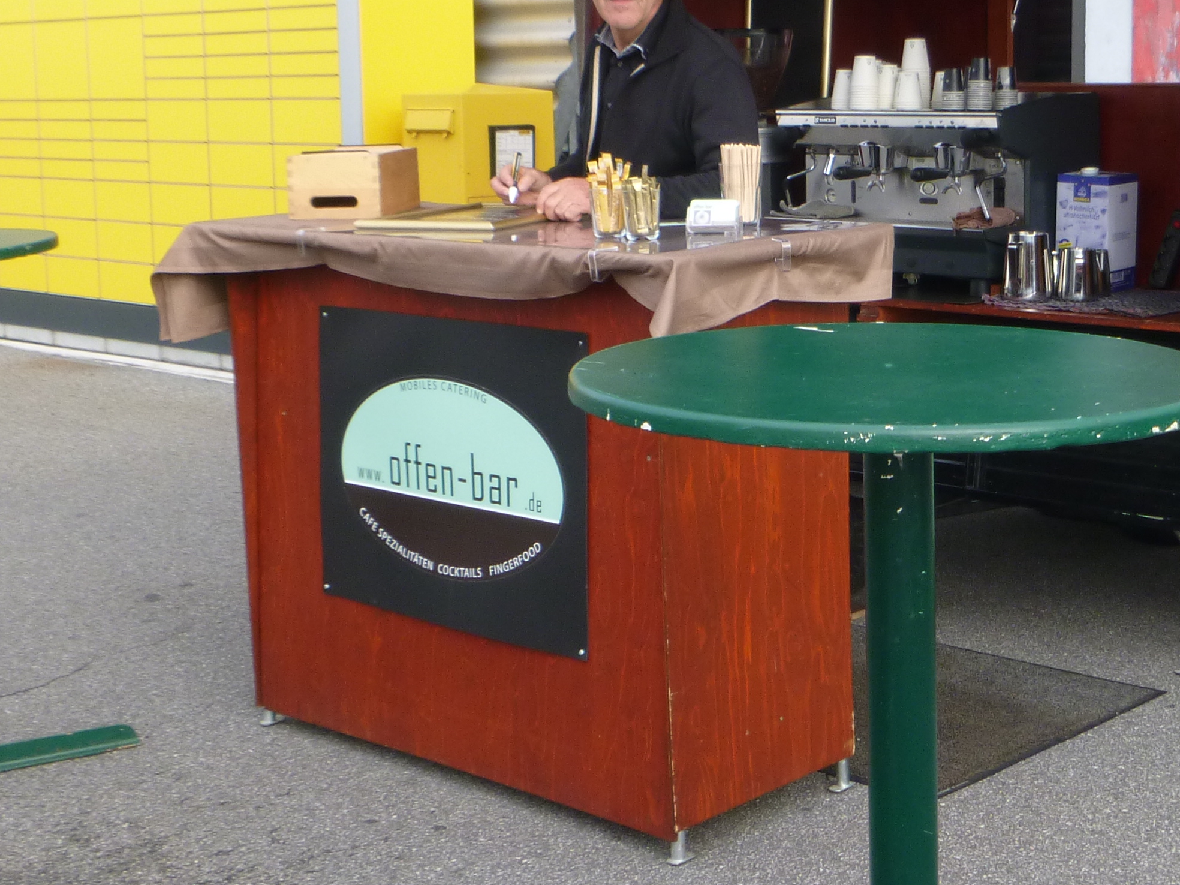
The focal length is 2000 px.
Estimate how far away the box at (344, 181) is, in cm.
465.1
